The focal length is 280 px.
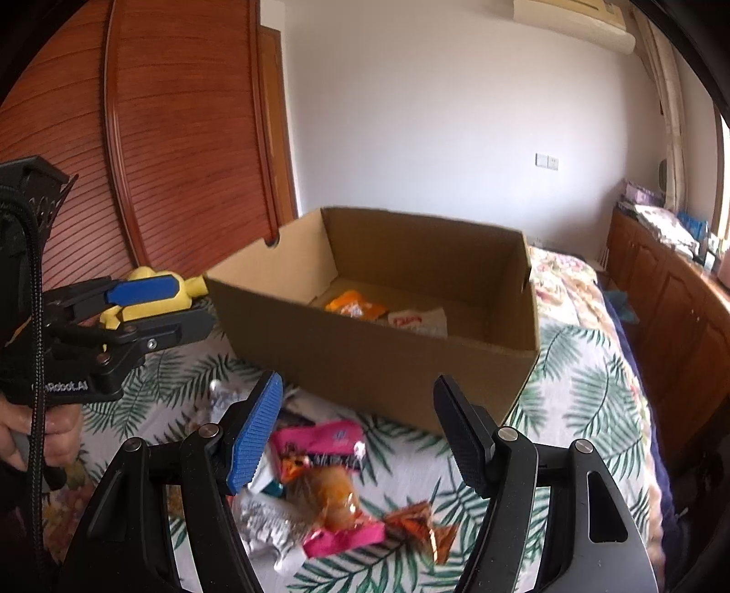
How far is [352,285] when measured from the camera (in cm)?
45.4

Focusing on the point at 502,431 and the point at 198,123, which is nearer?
the point at 502,431

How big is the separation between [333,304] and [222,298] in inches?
6.25

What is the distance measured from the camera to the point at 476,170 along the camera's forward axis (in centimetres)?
161.9

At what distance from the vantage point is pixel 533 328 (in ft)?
0.528

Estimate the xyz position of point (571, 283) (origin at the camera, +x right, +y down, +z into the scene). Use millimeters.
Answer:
(844, -73, 869)

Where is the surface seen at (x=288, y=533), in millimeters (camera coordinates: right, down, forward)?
(-49, 167, 148)

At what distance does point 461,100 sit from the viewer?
138.2cm

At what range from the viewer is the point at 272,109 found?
5.464 feet

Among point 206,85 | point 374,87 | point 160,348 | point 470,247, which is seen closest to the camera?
point 160,348

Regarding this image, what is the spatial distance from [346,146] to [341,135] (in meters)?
0.102

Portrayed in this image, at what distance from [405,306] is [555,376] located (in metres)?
0.228

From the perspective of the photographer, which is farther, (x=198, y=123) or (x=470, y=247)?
(x=198, y=123)

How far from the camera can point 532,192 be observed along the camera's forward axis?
5.014ft

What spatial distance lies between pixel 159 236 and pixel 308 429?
860 millimetres

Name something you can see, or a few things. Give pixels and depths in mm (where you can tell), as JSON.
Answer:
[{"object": "orange snack bag", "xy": [355, 305], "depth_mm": 381}, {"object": "palm-leaf bedspread", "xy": [584, 402], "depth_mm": 222}, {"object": "orange wrapped snack", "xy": [336, 500], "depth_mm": 157}, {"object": "pink packet", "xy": [320, 440], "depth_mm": 201}, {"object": "wooden sliding door", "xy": [183, 137], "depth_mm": 707}, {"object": "white packet", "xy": [418, 322]}]

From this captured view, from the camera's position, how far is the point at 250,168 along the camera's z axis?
1.056 meters

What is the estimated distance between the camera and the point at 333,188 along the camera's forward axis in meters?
2.100
